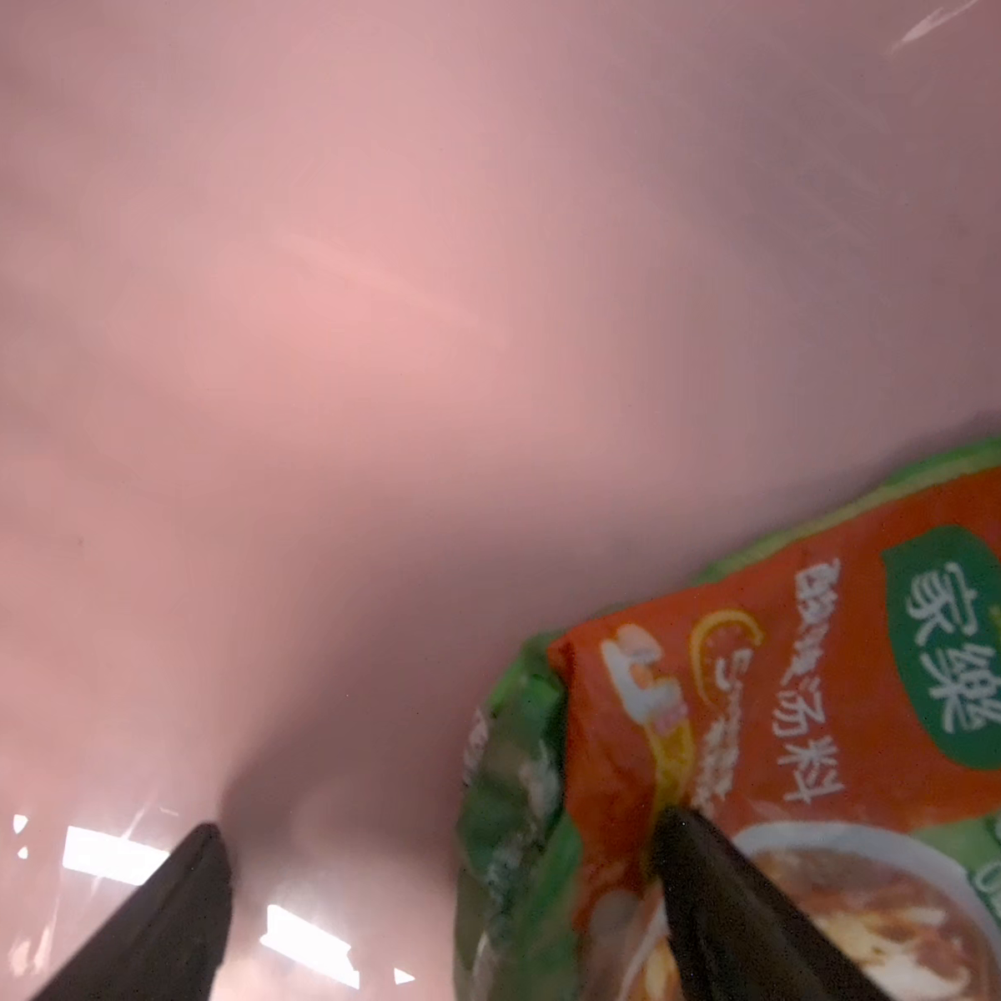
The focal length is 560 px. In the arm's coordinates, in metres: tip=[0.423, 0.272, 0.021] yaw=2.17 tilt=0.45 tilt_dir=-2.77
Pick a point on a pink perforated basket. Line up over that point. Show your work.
Pink perforated basket: at (230, 348)
Where the gripper would land: (430, 822)
Offset right in the picture ≈ -0.032 m
Offset up in the picture ≈ 0.075 m
Picture right, in the arm's axes = (cos(yaw), sin(yaw)) = (cos(2.17), sin(2.17)) = (-0.564, 0.826)
Picture up, in the arm's axes = (-sin(yaw), cos(yaw)) = (-0.826, -0.564)
Move = offset right × picture right + offset up × picture up = -0.032 × (-0.564, 0.826) + 0.075 × (-0.826, -0.564) = (-0.044, -0.069) m
New position = tip + move = (0.423, 0.272) + (-0.044, -0.069) = (0.379, 0.203) m
Length of the move = √((-0.044)² + (-0.069)²) = 0.082 m
Lined up to begin with (within 0.02 m)? 0.082 ≥ 0.02, so no
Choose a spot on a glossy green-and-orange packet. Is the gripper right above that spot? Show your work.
Glossy green-and-orange packet: at (879, 694)
Where the gripper would land: (430, 822)
Offset right in the picture ≈ 0.077 m
Offset up in the picture ≈ 0.022 m
Picture right, in the arm's axes = (cos(yaw), sin(yaw)) = (cos(2.17), sin(2.17)) = (-0.564, 0.826)
Picture up, in the arm's axes = (-sin(yaw), cos(yaw)) = (-0.826, -0.564)
Move = offset right × picture right + offset up × picture up = 0.077 × (-0.564, 0.826) + 0.022 × (-0.826, -0.564) = (-0.062, 0.051) m
New position = tip + move = (0.423, 0.272) + (-0.062, 0.051) = (0.361, 0.323) m
Length of the move = √((-0.062)² + 0.051²) = 0.080 m
Lined up (within 0.02 m)? 0.080 ≥ 0.02, so no
